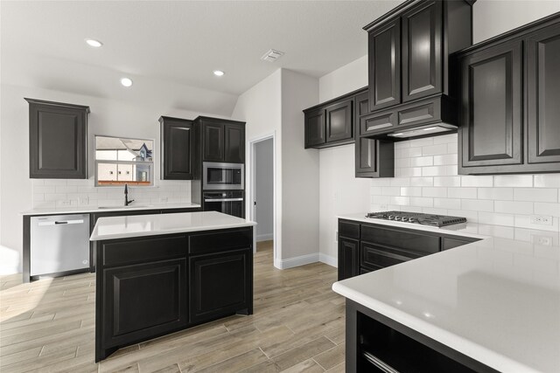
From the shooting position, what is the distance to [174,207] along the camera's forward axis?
14.9ft

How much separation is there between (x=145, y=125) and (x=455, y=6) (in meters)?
4.72

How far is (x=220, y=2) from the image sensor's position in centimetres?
263

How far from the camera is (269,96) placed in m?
4.44

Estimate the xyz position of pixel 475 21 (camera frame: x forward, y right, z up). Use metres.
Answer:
(2.49, 1.78, 1.50)

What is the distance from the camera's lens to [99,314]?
1.97 m

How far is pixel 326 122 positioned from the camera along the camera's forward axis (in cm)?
388

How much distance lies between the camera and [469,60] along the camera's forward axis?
222cm

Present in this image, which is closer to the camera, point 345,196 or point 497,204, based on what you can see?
point 497,204

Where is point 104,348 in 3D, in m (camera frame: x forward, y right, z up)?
(1.99, -1.27, -1.18)

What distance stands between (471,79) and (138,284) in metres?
3.09

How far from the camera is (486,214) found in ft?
7.98

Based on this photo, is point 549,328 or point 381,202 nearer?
point 549,328

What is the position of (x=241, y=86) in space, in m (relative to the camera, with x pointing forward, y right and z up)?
(4.89, -0.68, 1.80)

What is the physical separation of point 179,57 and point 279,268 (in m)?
3.32

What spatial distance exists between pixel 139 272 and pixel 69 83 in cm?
372

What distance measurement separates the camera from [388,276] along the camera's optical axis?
0.99 meters

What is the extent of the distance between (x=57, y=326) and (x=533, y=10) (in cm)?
482

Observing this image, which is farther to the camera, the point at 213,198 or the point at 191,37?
the point at 213,198

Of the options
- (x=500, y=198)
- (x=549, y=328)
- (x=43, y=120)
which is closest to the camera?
(x=549, y=328)

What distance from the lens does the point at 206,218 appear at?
9.12ft

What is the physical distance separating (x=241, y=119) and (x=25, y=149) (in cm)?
335

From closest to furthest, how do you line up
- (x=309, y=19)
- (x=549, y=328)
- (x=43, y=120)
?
(x=549, y=328) → (x=309, y=19) → (x=43, y=120)
